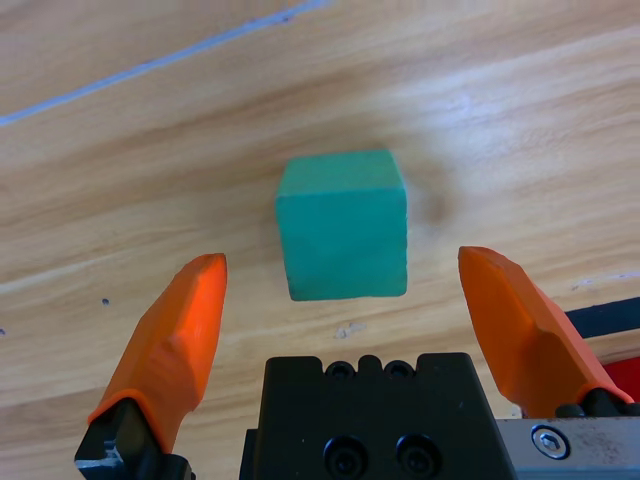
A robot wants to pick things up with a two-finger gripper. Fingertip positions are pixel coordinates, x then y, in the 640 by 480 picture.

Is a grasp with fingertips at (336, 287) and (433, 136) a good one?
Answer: Yes

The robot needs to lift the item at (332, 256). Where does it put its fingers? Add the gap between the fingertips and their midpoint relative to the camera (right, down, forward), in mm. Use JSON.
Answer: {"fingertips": [[264, 217], [426, 204]], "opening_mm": 63, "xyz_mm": [10, -12, 153]}

